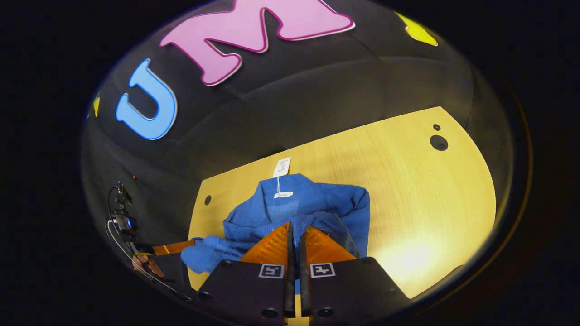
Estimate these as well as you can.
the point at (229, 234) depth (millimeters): 359
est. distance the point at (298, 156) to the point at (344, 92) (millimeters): 246
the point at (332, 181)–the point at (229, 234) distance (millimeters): 340
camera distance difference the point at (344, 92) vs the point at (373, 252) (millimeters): 90
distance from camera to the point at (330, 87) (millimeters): 272
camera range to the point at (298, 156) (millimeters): 435
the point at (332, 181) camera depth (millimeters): 330
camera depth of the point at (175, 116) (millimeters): 306
